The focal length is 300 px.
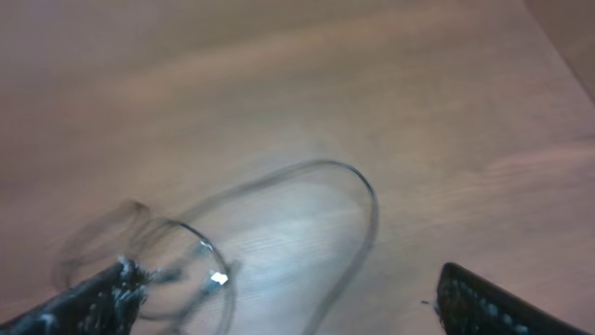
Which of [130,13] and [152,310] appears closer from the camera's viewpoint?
[152,310]

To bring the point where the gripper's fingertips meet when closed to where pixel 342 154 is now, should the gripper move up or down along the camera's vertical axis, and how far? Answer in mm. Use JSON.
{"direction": "up", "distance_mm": 56}

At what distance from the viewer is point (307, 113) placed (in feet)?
1.829

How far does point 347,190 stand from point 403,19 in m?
0.392

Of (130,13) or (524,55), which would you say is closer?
(130,13)

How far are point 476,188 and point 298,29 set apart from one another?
0.446 metres

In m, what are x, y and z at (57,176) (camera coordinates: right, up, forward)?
(-0.422, -0.019, 0.530)

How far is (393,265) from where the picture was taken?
0.467m

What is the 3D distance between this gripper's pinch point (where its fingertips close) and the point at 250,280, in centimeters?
40.2

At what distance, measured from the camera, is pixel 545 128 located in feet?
1.760

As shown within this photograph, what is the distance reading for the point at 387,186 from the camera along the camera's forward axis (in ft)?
1.668

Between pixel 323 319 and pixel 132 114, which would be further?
pixel 132 114

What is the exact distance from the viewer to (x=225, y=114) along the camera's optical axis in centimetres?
56.2

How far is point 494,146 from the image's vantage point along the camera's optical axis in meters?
0.527

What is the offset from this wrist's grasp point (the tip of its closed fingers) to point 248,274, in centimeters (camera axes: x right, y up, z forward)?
(-7.2, -13.5, 37.3)

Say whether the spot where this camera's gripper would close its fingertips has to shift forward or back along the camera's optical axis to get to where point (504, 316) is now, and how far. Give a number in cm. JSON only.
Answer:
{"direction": "back", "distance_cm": 3.0}

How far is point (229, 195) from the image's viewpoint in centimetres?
51.0

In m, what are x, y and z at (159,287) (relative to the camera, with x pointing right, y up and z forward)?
(-0.210, -0.188, 0.465)

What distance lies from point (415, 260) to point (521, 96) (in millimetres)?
375

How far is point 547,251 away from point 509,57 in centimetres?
37.0

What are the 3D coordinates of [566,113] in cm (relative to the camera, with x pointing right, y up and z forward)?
(49.6, 9.4, 54.5)

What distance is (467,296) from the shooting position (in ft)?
0.256

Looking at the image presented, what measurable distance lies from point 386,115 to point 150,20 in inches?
17.48

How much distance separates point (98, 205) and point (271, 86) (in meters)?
0.371

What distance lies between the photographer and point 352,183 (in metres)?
0.512
